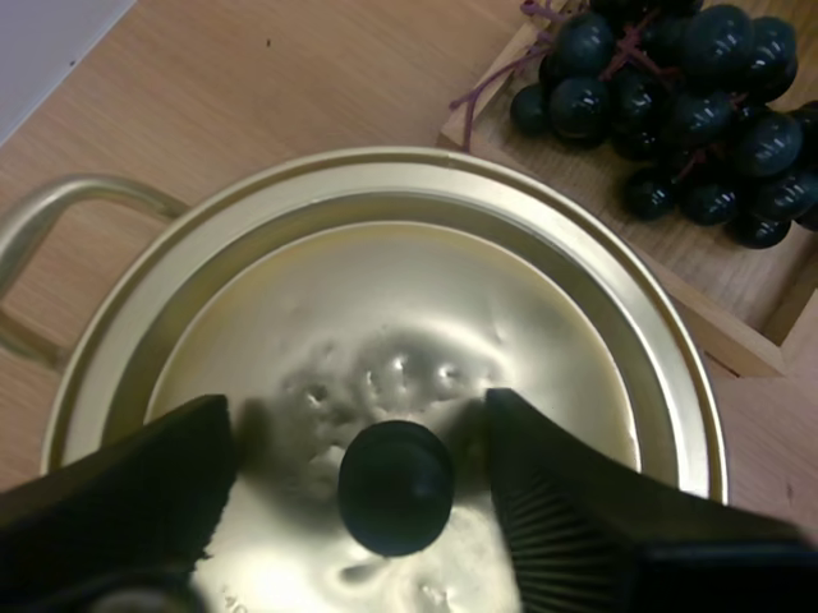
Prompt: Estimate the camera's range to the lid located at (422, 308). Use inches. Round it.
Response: 5 inches

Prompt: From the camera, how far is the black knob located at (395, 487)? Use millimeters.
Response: 97 millimeters

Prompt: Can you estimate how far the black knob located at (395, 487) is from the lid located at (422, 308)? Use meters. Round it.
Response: 0.05 meters

